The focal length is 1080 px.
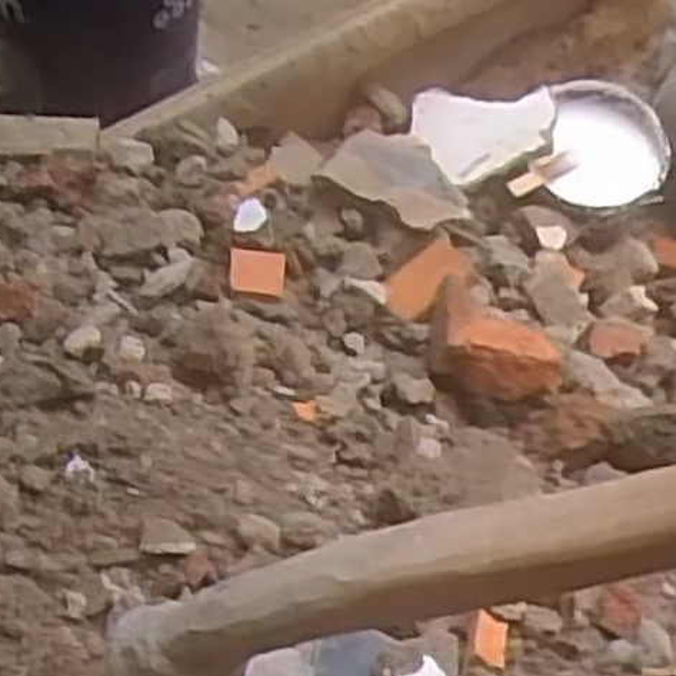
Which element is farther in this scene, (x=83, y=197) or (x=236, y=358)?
(x=83, y=197)

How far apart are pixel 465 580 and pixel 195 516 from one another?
0.31 m

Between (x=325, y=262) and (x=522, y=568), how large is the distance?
0.56 m

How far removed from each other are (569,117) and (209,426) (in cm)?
67.2

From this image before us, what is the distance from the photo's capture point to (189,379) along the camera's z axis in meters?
0.81

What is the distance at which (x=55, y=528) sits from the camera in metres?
0.71

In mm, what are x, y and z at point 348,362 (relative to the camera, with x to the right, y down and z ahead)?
(8, 20, 906)

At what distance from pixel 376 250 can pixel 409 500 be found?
32.4 centimetres

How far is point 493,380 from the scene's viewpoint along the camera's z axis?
89.8 cm

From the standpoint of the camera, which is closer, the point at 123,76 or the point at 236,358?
the point at 236,358

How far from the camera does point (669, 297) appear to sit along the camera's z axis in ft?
4.39

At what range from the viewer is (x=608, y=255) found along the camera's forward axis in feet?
4.13

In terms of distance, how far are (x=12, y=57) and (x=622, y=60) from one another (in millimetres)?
805

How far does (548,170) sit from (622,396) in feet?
1.17

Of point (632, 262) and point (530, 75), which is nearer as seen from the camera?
point (632, 262)

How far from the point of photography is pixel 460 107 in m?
1.25

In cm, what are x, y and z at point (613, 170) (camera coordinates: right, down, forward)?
(31.5, -19.1, 124.3)

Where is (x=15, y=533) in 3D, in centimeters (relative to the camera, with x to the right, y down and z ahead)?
(-20.7, 12.5, 69.3)

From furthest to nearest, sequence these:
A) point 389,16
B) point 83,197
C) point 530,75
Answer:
1. point 530,75
2. point 389,16
3. point 83,197

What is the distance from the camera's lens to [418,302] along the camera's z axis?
96.1cm

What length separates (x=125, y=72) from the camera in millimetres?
1292

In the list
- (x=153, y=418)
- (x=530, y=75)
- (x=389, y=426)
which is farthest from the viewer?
(x=530, y=75)

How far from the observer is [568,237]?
1.25 metres
